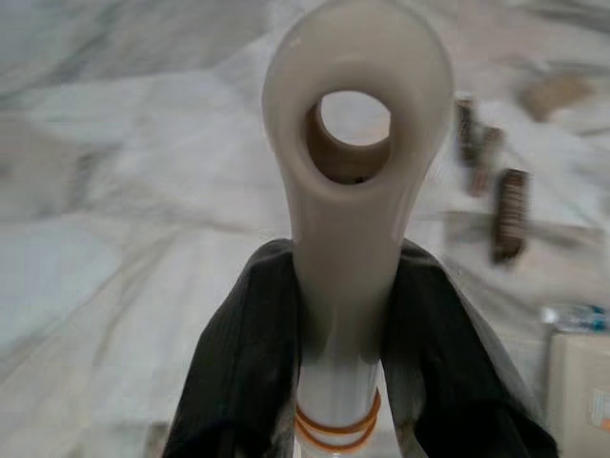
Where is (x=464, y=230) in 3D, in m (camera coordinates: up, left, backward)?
(-0.003, -0.318, -0.788)

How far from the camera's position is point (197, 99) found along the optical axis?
36.44 inches

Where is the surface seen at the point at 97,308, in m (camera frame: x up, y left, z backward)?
(-0.159, 0.420, -0.765)

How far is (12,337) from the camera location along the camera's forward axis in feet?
2.487

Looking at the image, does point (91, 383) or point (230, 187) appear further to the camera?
point (230, 187)

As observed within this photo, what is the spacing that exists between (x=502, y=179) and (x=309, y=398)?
814 millimetres

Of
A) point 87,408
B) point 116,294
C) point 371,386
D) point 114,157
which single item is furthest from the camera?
point 114,157

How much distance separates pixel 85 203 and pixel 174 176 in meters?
0.204

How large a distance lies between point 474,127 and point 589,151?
0.249m

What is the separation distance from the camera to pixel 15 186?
0.874 m

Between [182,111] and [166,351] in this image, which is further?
[182,111]

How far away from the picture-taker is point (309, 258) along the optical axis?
69 mm

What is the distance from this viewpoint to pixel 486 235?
78.3 cm

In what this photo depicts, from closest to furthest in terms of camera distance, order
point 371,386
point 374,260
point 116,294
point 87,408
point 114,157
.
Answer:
point 374,260, point 371,386, point 87,408, point 116,294, point 114,157

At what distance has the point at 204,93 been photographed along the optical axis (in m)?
0.932

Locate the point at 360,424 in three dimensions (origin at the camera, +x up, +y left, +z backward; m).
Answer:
(-0.051, -0.014, -0.101)

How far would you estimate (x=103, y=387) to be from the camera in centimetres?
69.4

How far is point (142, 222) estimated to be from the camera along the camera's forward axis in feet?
2.692

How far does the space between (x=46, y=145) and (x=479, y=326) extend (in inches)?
42.88

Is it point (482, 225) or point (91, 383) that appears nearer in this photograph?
point (91, 383)

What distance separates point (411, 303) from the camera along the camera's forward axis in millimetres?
68

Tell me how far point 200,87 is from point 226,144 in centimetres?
18.5

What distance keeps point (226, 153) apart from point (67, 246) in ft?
1.284
